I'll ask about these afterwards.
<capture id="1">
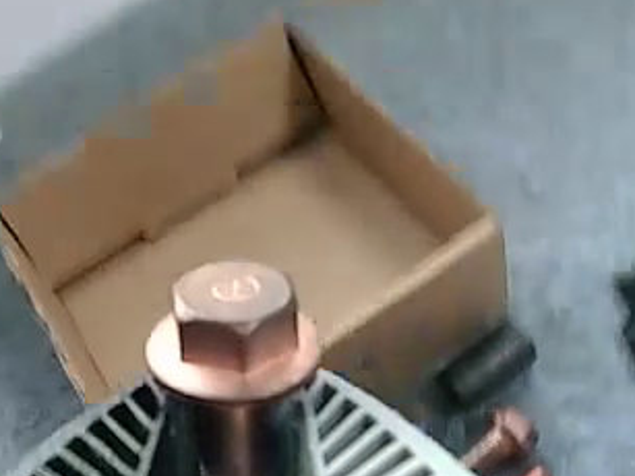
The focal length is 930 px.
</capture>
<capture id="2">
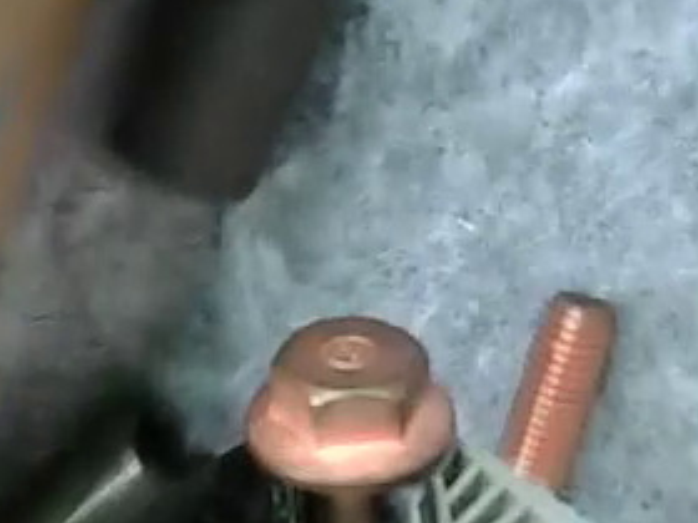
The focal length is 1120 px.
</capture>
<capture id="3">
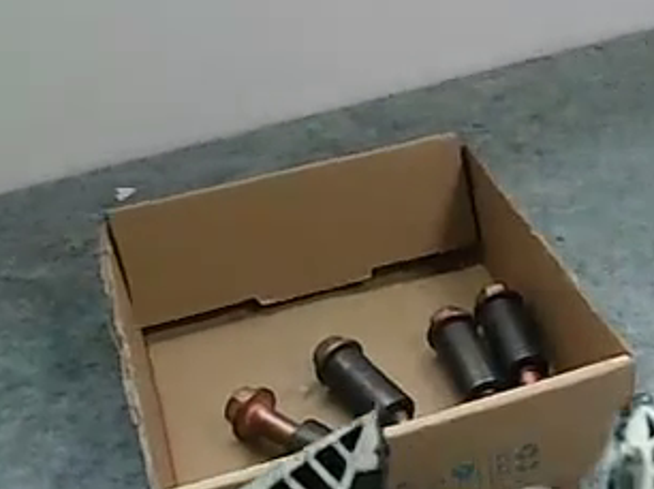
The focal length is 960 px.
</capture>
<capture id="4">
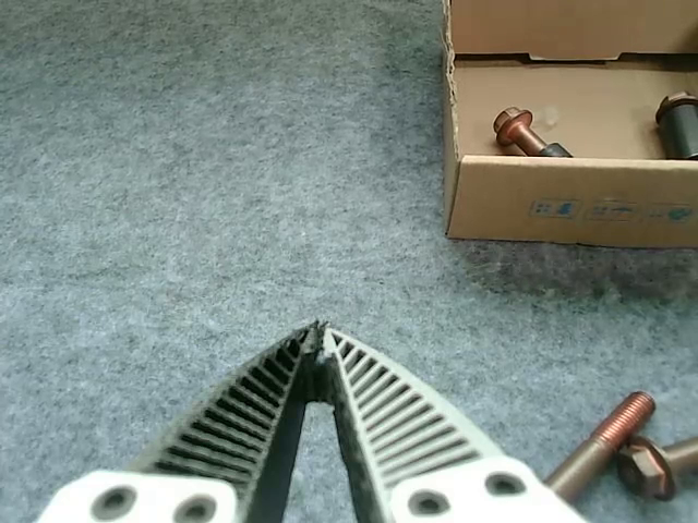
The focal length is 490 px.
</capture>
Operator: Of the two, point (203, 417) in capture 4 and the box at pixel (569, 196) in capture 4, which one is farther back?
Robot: The box at pixel (569, 196) in capture 4 is deeper.
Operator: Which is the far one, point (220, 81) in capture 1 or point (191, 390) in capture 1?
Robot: Point (220, 81) in capture 1 is deeper.
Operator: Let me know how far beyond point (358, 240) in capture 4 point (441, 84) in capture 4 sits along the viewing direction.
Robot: Point (441, 84) in capture 4 sits 0.058 m further back.
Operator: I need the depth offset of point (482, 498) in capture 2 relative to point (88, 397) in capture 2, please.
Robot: Around -0.045 m, I think.
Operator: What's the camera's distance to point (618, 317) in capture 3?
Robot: It's roughly 0.387 m from the lens.
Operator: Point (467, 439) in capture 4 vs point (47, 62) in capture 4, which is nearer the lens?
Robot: I'd say point (467, 439) in capture 4.
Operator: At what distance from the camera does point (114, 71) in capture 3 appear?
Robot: That's 0.503 m.
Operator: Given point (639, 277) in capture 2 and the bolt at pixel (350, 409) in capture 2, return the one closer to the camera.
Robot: The bolt at pixel (350, 409) in capture 2 sits closer.
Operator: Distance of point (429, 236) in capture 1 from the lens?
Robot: Around 0.388 m.
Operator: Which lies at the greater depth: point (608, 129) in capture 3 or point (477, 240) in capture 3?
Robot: The more distant is point (608, 129) in capture 3.
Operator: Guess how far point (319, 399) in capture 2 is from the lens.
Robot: I'd estimate 0.109 m.
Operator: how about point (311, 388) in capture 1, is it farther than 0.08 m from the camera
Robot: Yes.
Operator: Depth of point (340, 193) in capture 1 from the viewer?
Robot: 0.411 m or so.
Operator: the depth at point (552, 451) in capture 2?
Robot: Approximately 0.145 m.
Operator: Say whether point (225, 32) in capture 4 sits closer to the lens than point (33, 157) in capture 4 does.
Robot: No.
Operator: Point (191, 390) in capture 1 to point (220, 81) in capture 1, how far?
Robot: I'd say 0.309 m.
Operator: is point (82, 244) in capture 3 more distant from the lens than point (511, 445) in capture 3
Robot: Yes.
